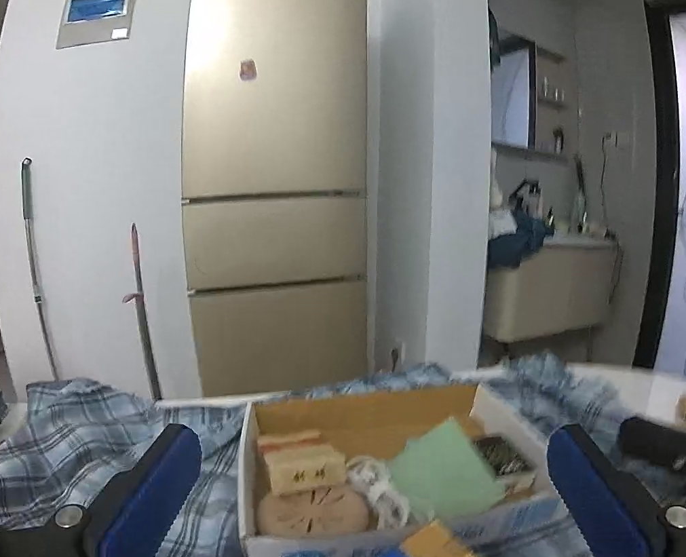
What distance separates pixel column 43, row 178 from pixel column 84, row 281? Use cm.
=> 45.6 centimeters
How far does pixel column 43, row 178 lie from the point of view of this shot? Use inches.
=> 51.3 inches
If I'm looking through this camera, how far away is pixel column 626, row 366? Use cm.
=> 182.7 centimeters
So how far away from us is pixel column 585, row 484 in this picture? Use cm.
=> 7.5 centimeters
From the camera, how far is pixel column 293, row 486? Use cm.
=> 27.2 centimeters
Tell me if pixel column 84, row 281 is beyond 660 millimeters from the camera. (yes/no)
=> yes
